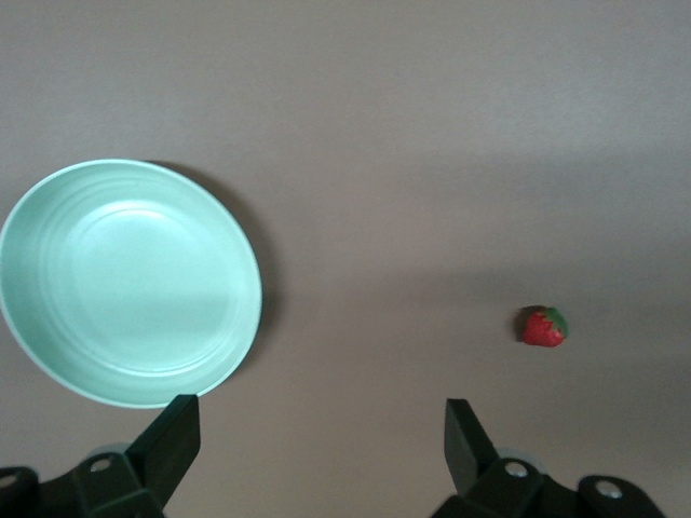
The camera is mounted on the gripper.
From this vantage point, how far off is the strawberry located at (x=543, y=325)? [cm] ~33.3 cm.
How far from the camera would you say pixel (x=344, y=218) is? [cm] ~33.1 cm.
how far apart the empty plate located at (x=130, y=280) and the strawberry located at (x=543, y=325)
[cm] ~33.5 cm.
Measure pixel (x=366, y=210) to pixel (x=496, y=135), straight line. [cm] ~11.4 cm.
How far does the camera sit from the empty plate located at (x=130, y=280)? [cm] ~33.7 cm.
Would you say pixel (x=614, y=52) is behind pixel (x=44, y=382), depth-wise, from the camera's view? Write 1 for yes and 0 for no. 0
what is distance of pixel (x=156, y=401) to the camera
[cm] ~34.4 cm.
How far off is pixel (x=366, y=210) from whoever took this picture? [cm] ~33.0 cm.
